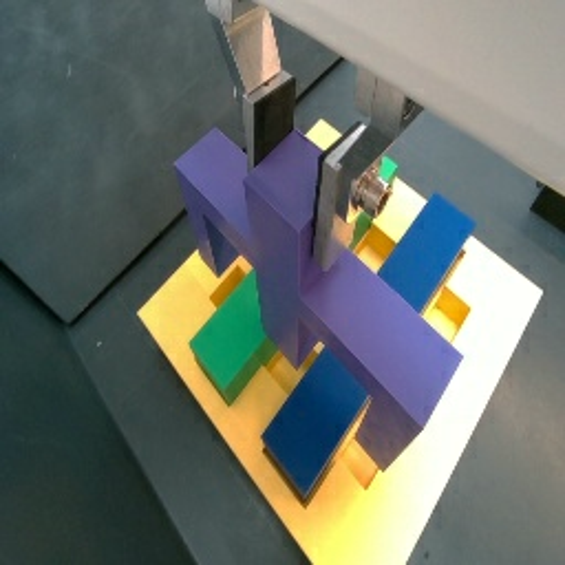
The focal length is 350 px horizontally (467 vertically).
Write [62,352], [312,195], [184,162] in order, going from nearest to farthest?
[312,195]
[184,162]
[62,352]

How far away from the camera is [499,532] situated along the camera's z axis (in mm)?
254

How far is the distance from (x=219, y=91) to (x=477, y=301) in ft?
1.002

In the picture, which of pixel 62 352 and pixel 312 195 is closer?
pixel 312 195

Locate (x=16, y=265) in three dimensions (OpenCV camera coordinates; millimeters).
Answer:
(-234, -13, 309)

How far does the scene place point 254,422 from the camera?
9.54 inches

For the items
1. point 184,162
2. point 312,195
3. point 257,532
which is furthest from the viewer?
point 257,532

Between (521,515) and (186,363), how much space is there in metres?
0.267

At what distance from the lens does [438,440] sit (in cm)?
23.1

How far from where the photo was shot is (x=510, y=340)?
254mm

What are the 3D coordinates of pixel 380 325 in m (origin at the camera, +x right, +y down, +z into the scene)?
(0.046, 0.013, 0.151)

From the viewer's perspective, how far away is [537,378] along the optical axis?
0.970 ft

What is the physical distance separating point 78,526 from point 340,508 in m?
0.157

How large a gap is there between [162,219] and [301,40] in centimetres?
24.5

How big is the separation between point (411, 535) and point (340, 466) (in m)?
0.051

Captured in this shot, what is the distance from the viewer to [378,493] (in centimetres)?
22.1

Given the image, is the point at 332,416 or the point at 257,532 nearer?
the point at 332,416

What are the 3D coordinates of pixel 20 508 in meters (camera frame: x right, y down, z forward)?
(-0.130, 0.086, 0.174)

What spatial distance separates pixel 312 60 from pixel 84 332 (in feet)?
1.189

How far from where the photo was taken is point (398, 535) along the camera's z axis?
0.211 metres

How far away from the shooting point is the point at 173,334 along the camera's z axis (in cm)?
27.2

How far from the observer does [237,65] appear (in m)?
0.126
